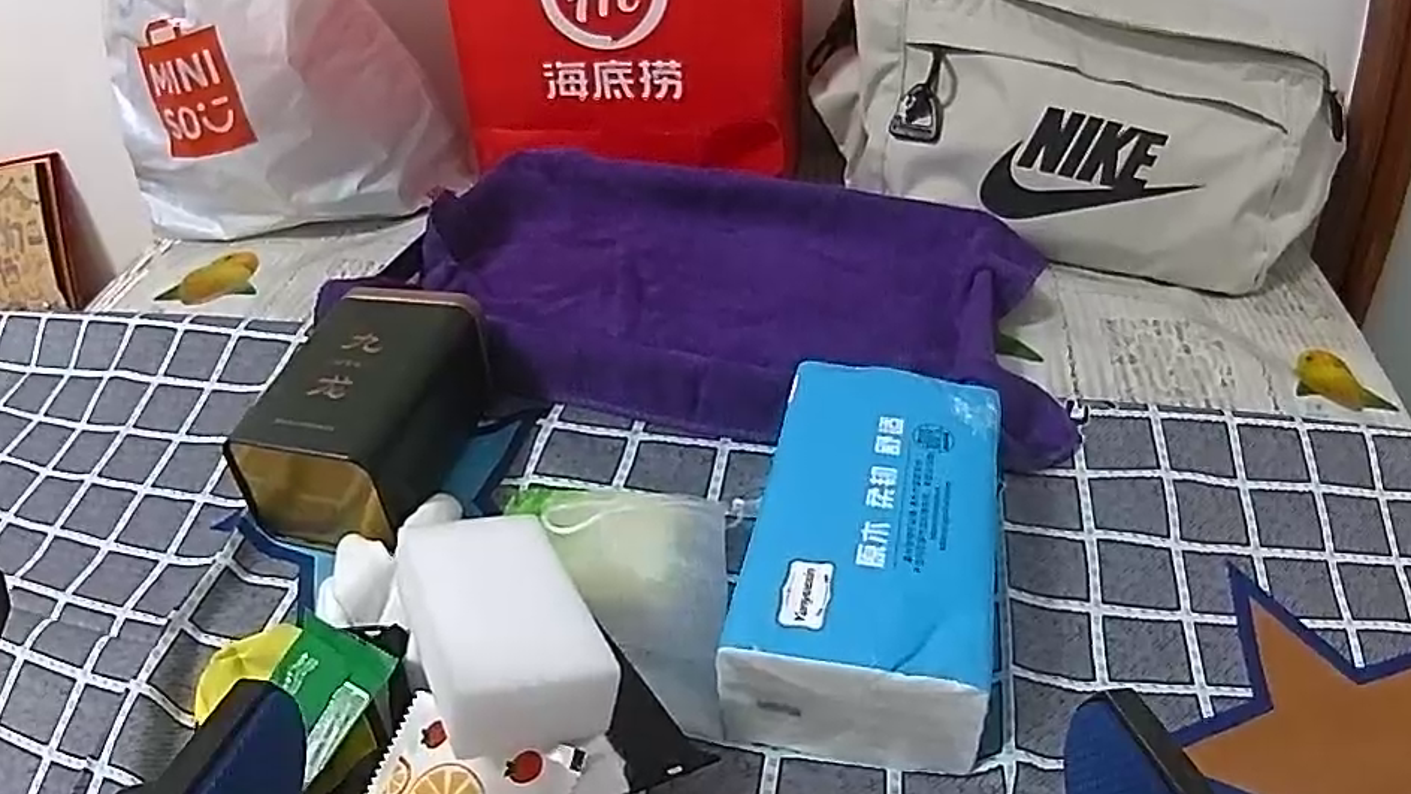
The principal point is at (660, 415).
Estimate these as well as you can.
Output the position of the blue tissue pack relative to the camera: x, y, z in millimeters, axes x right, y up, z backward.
(55, -66, -280)

